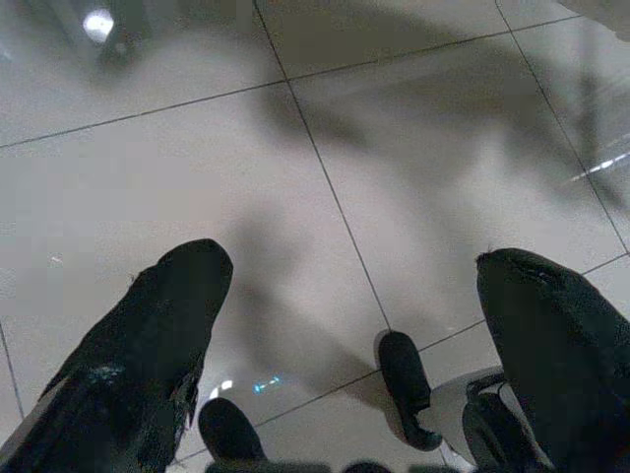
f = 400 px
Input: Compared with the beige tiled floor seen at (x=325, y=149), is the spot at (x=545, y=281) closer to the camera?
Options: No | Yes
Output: Yes
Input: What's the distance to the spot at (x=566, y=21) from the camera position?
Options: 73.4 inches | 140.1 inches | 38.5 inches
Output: 38.5 inches
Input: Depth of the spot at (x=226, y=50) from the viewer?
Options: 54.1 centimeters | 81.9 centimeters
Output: 81.9 centimeters
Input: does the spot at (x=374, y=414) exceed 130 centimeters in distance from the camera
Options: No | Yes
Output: No
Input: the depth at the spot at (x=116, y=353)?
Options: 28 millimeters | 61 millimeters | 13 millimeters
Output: 61 millimeters
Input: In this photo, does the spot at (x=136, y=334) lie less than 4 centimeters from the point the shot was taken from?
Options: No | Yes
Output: No
